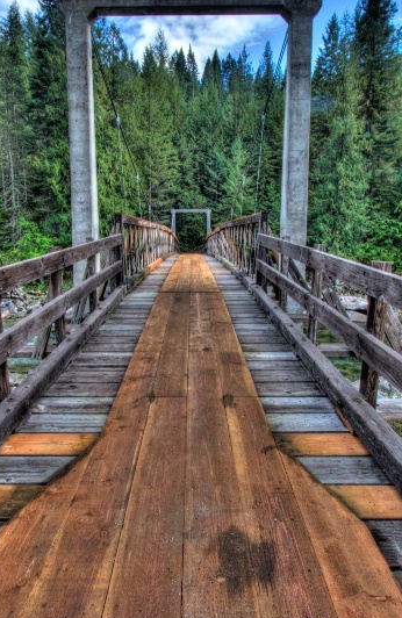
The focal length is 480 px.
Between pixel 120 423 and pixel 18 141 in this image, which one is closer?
pixel 120 423

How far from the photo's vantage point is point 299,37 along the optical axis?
840 centimetres

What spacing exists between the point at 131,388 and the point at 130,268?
4.98 m

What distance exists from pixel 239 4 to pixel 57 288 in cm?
730

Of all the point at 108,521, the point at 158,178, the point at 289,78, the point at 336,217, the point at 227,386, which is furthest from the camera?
the point at 158,178

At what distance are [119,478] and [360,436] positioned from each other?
3.80ft

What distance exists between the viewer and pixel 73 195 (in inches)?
335

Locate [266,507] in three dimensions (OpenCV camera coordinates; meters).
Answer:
(0.23, 0.71, 1.68)

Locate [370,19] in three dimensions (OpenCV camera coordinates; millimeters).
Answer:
(8928, -15302, 26440)

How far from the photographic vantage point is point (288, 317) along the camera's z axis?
171 inches

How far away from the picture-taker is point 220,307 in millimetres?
5382

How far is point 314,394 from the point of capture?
9.37 feet

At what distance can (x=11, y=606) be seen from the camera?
122cm

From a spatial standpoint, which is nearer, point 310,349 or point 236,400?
point 236,400

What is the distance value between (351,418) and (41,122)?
22.4 m

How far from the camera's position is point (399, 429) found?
6782 mm

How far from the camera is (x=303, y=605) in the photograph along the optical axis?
1.24 m

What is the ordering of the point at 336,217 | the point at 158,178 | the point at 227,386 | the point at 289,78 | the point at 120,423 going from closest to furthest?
the point at 120,423, the point at 227,386, the point at 289,78, the point at 336,217, the point at 158,178

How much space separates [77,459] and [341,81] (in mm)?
28207

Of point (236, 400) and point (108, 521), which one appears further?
point (236, 400)

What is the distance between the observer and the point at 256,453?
6.78ft

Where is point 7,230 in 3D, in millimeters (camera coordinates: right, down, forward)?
(-10521, -4214, 25767)

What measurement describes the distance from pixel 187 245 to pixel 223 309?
39.1m
